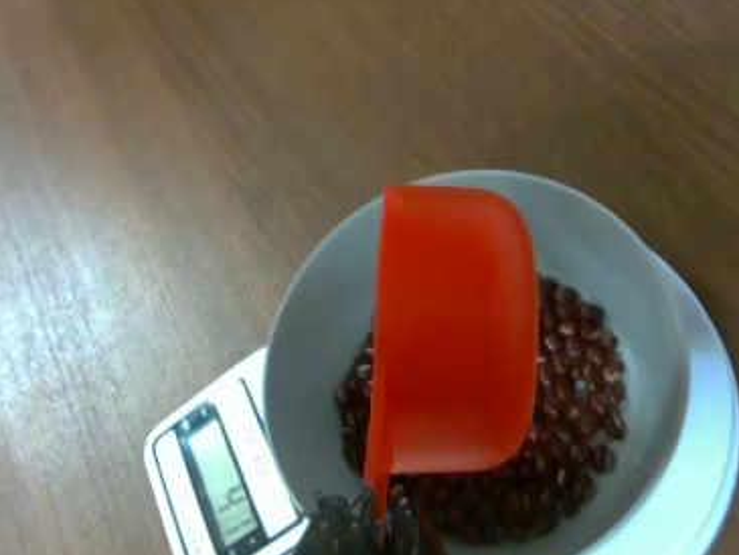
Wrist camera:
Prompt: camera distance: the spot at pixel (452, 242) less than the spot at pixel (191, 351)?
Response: Yes

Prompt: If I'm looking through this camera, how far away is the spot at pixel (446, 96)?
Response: 32.7 cm

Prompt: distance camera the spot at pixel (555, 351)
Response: 21.0 cm

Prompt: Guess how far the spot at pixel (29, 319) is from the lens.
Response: 37.0 cm

